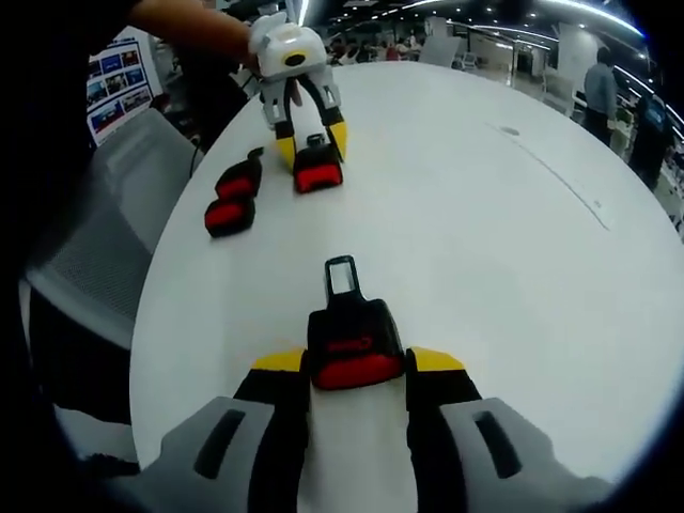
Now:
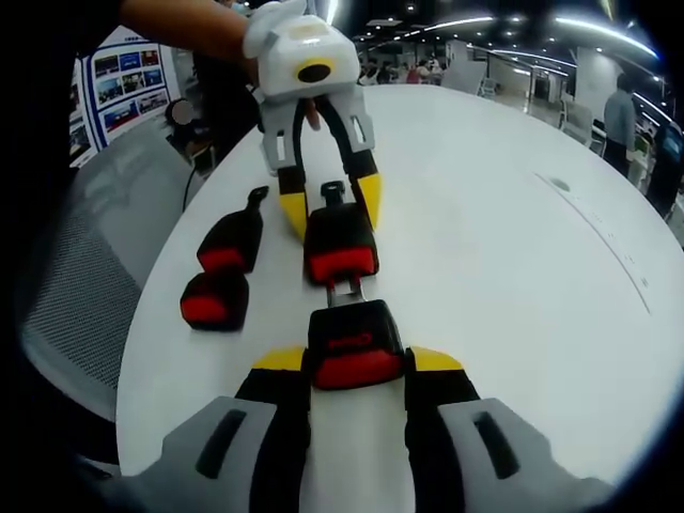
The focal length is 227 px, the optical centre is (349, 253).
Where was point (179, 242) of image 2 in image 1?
[190, 196]
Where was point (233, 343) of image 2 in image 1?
[243, 238]
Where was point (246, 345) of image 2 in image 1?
[253, 237]
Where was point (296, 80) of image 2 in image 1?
[284, 65]
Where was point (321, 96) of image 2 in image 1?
[301, 75]
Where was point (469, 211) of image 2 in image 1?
[419, 147]
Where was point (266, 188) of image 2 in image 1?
[262, 148]
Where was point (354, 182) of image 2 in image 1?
[328, 129]
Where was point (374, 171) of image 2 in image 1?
[341, 120]
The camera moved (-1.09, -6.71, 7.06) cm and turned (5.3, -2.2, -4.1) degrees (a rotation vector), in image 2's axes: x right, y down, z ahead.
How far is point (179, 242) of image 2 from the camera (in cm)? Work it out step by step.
Same point in image 1: (190, 196)
Lens distortion: too large to triangulate
Estimated depth: about 24.2 cm
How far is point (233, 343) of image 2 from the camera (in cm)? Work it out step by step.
Same point in image 1: (243, 238)
Lens distortion: too large to triangulate
Estimated depth: about 13.9 cm
